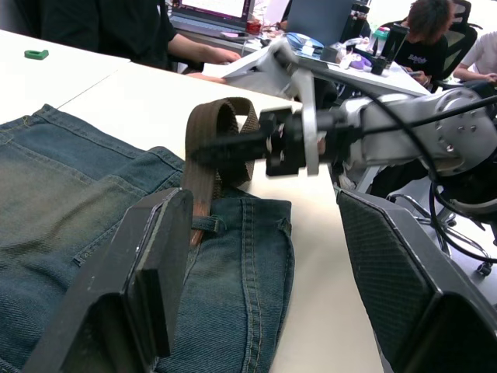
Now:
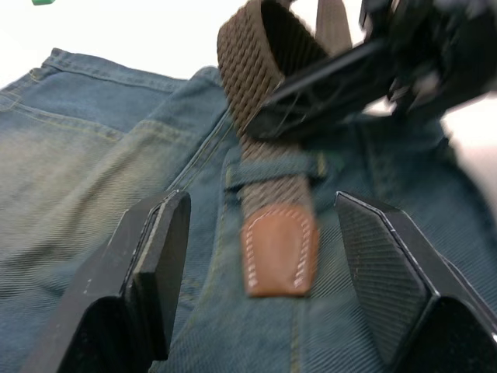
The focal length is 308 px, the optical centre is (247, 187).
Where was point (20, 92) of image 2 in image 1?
[13, 132]
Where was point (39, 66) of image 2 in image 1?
[31, 115]
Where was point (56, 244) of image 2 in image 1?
[40, 242]
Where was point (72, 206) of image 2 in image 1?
[51, 221]
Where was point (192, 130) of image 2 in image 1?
[142, 188]
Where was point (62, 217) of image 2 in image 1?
[43, 227]
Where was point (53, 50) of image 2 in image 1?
[45, 105]
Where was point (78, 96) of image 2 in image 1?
[60, 145]
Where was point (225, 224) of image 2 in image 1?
hidden
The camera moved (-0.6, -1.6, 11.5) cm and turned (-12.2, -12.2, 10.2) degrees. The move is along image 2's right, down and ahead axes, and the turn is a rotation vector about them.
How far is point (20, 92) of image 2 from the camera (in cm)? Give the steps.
In image 1: (13, 132)
Lens distortion: small
With the camera's turn undone = (13, 132) rotated by (12.2, 12.2, -10.2) degrees = (85, 107)
Disparity in x = 85 − 20 = 65 px
Pixels from centre = 85 − 247 = -162 px
Depth = (focal length × move right − pixels from centre × move ahead) ÷ disparity = (308 × (-0.6) − (-162) × 11.5) ÷ 65 = (-184.8 − (-1863)) ÷ 65 = 1678.2 ÷ 65 = 25.8 cm
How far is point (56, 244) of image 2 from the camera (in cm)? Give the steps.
In image 1: (40, 242)
Lens distortion: small
With the camera's turn undone = (40, 242) rotated by (12.2, 12.2, -10.2) degrees = (133, 200)
Disparity in x = 133 − 56 = 77 px
Pixels from centre = 133 − 247 = -114 px
Depth = (focal length × move right − pixels from centre × move ahead) ÷ disparity = (308 × (-0.6) − (-114) × 11.5) ÷ 77 = (-184.8 − (-1311)) ÷ 77 = 1126.2 ÷ 77 = 14.6 cm
